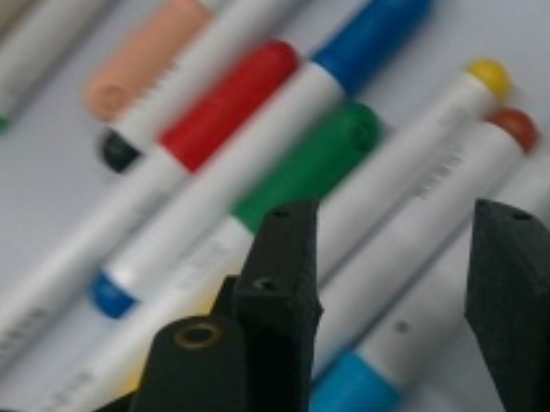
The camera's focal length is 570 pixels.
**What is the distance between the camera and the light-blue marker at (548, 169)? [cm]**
13.9 cm

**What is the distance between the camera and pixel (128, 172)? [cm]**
17.2 cm

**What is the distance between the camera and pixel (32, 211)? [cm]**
18.7 cm

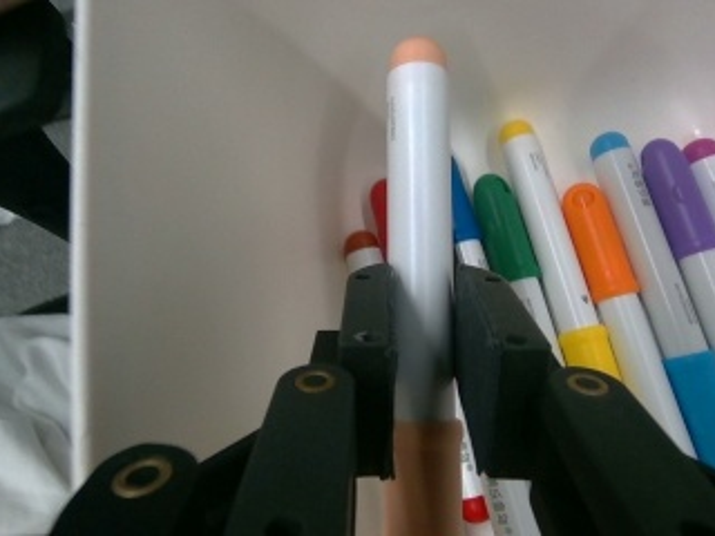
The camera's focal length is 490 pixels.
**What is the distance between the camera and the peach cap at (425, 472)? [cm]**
8.7 cm

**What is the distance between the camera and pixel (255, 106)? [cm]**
13.5 cm

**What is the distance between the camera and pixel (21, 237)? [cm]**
112.4 cm

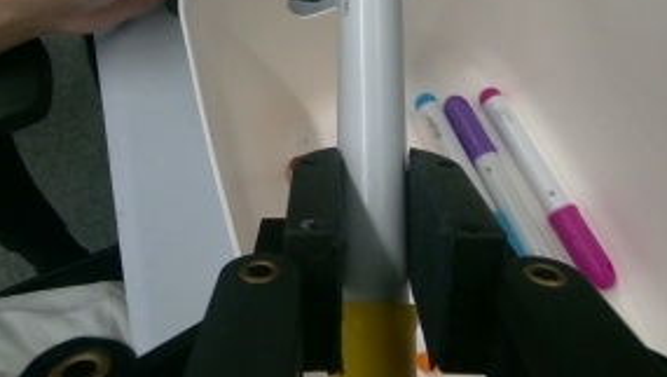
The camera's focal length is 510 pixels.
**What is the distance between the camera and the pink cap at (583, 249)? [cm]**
27.5 cm

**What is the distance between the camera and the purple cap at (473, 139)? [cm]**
30.6 cm

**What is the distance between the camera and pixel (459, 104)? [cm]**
31.7 cm

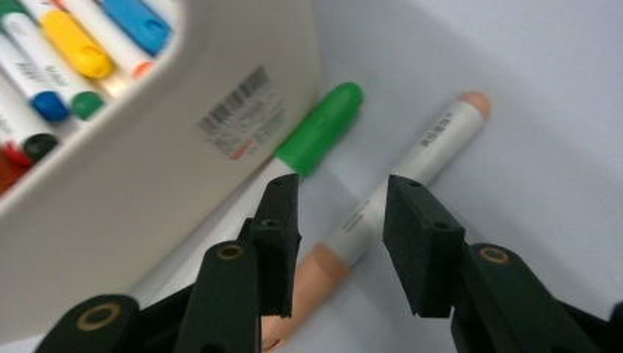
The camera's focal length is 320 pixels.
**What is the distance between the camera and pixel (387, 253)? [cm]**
13.1 cm

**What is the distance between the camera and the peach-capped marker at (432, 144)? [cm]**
12.7 cm

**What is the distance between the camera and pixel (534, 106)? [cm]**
13.7 cm

